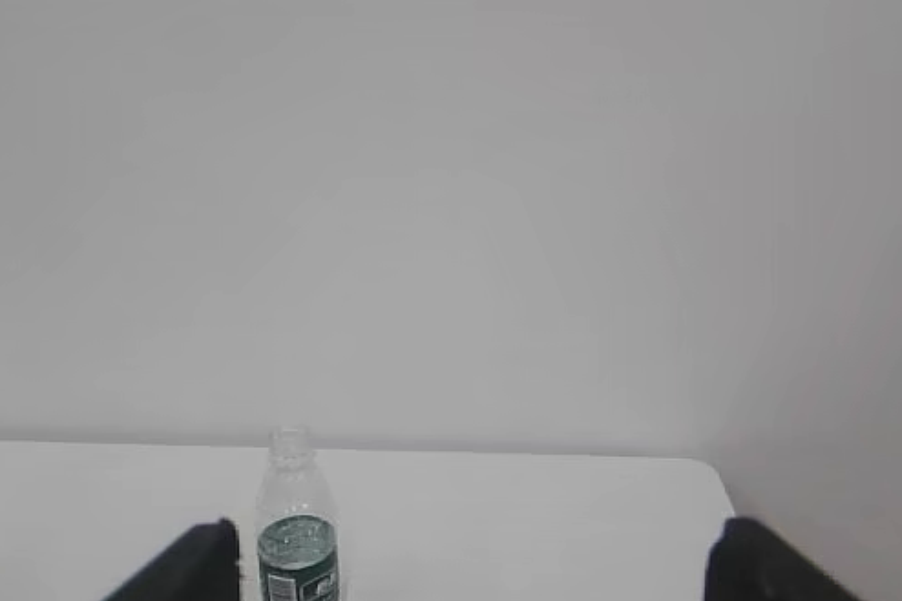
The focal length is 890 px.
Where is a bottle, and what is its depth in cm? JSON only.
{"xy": [300, 576], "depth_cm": 65.3}
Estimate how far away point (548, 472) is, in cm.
90.6
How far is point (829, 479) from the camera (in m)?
0.935
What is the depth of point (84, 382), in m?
0.915
